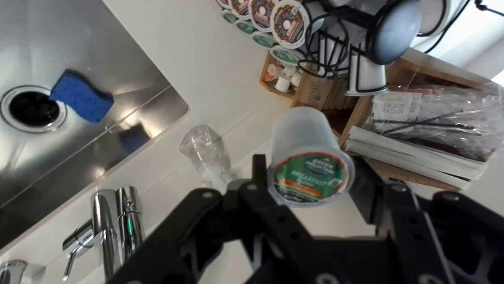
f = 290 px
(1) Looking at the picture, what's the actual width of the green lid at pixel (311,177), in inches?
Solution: 1.5 in
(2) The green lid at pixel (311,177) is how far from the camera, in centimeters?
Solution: 14.7 cm
